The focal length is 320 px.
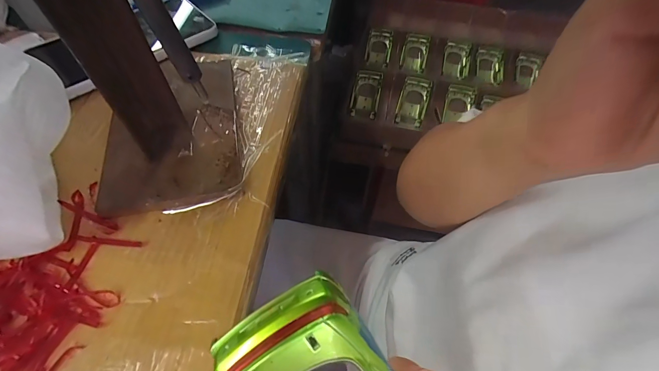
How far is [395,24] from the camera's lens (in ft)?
2.838

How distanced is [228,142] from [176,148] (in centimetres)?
3.9

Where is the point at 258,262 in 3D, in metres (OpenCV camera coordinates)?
(-0.049, 0.053, 0.223)

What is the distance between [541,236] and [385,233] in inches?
30.71

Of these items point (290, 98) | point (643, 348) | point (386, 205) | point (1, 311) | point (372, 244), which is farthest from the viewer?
point (386, 205)

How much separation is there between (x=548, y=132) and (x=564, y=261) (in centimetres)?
10.2

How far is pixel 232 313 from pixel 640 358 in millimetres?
211

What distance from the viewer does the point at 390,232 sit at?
0.957m

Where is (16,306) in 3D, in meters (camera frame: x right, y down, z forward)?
(-0.185, 0.072, 0.192)

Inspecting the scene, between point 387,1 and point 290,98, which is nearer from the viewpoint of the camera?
point 290,98

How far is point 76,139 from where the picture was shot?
0.261 metres

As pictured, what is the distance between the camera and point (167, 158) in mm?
245

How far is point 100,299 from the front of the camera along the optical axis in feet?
0.652

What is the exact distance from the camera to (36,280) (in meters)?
0.199

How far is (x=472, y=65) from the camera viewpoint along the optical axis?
70.1 cm

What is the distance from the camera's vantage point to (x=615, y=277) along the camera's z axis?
6.48 inches

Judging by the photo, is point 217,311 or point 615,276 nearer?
point 615,276

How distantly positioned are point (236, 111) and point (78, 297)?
0.175m

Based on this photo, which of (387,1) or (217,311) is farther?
(387,1)

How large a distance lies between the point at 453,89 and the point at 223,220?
21.50 inches

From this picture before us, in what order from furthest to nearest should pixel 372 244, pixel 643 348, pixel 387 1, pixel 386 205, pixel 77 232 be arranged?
pixel 386 205 > pixel 387 1 > pixel 372 244 > pixel 77 232 > pixel 643 348

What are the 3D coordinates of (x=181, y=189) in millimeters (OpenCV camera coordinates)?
(-107, 3, 234)

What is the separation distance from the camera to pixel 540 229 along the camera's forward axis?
19.4cm
